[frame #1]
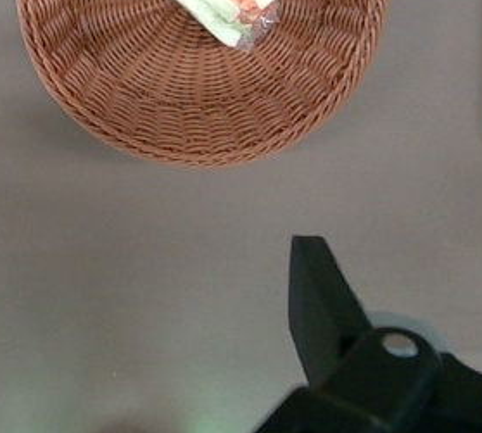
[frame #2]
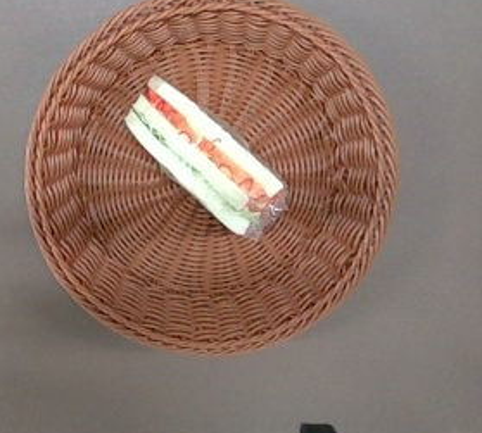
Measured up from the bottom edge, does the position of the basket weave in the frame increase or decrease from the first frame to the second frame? Decrease
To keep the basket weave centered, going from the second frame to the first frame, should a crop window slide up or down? Up
